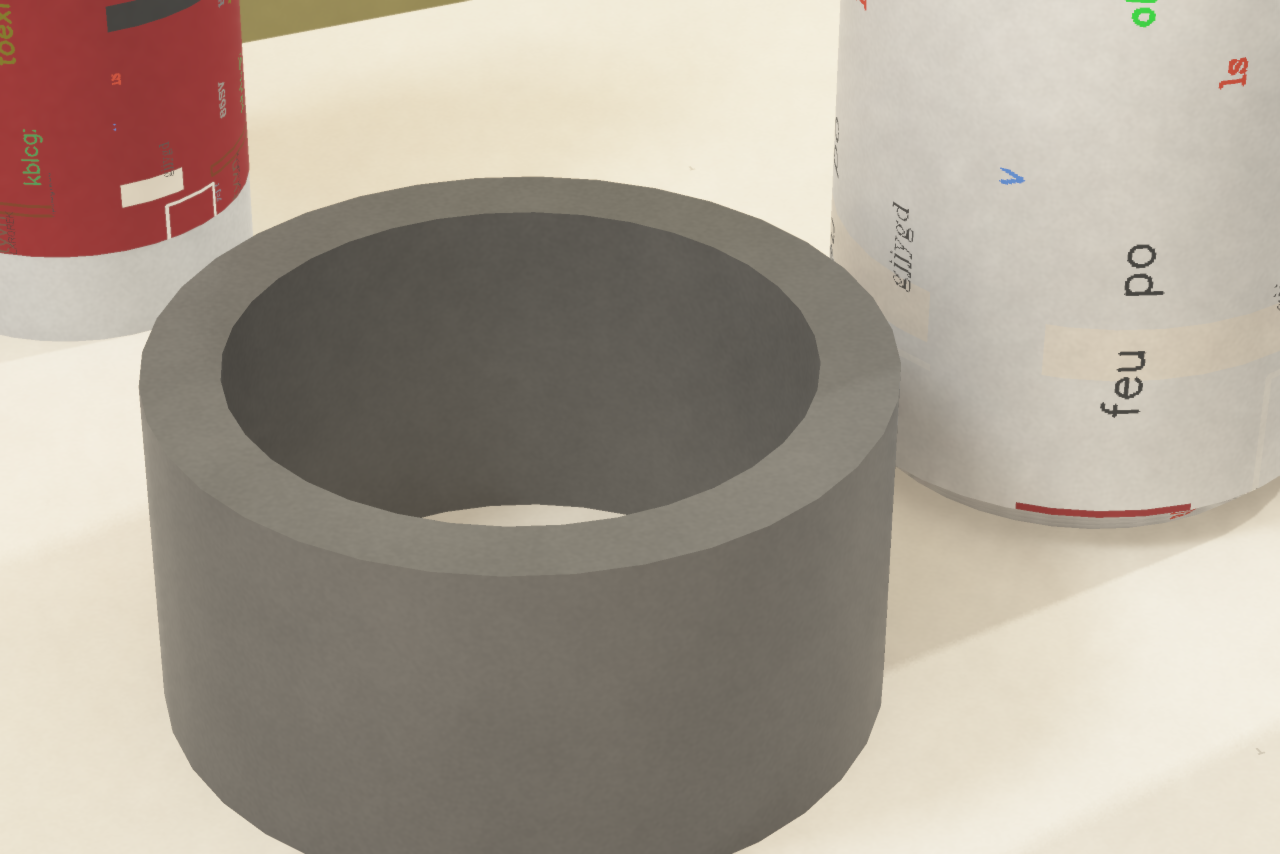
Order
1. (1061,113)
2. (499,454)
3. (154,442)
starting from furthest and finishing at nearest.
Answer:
(499,454)
(1061,113)
(154,442)

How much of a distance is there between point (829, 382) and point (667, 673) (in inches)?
1.85

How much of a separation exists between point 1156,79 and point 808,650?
0.089 m

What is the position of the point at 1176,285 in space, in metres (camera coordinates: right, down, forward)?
(0.072, -0.019, 0.463)

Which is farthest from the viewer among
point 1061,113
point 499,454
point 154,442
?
point 499,454

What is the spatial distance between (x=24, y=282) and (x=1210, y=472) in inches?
7.16

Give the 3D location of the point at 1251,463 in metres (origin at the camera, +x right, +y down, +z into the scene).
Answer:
(0.086, 0.005, 0.486)

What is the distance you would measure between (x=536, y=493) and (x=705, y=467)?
2.8 centimetres

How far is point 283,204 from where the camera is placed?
22.41 inches

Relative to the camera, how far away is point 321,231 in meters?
0.464

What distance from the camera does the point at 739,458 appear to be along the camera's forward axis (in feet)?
1.557

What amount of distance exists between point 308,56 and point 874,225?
0.169 m

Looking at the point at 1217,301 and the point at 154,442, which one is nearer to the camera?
the point at 154,442

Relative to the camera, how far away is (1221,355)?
472 mm

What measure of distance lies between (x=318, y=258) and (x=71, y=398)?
0.247 feet

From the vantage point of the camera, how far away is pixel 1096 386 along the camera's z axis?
471mm

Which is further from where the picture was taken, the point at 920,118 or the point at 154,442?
the point at 920,118

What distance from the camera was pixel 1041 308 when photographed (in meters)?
0.466

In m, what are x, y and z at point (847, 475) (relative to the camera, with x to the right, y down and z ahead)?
(0.025, 0.006, 0.415)

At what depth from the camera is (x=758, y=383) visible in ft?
1.524

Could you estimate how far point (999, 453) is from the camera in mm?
480

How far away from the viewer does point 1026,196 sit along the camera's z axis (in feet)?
1.502
